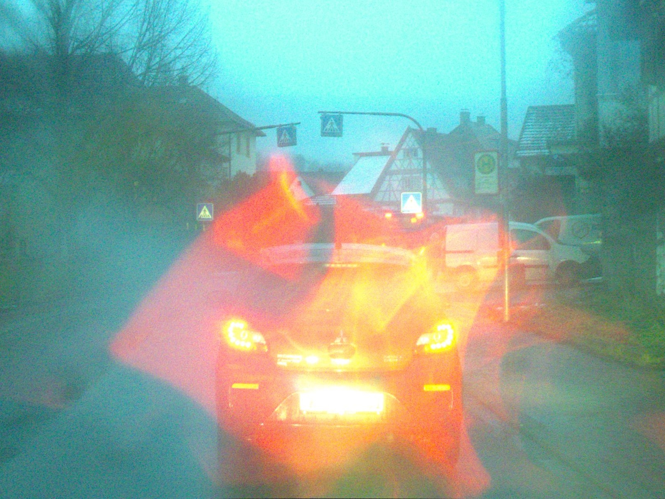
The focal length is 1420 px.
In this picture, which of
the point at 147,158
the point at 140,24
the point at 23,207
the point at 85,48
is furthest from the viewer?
the point at 23,207

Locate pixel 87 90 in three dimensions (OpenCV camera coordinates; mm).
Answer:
(-6586, -4229, 38162)

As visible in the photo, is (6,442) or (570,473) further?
(6,442)

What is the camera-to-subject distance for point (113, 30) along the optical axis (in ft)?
125

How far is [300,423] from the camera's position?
28.0ft

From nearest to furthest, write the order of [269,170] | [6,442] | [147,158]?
[6,442] < [147,158] < [269,170]

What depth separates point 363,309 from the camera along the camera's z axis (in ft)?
28.3

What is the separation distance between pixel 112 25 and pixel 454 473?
30.8 metres

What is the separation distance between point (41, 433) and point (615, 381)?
20.7 ft

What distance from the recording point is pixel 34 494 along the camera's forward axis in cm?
828

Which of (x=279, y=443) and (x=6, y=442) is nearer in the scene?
(x=279, y=443)

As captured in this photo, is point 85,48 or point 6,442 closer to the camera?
point 6,442

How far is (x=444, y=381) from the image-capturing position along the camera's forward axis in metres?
8.64

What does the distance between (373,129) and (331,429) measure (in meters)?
44.8

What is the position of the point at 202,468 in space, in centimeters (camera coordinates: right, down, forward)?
(-78, 130, 853)

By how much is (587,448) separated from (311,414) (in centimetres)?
234

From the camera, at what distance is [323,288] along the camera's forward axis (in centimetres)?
867

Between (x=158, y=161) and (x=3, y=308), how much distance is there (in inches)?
1031

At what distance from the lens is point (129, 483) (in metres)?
8.65

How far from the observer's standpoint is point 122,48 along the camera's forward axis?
3513cm

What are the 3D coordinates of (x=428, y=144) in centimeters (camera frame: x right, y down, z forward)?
(358, -389, 5299)

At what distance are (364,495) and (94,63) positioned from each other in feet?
103

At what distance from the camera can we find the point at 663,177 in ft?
80.1
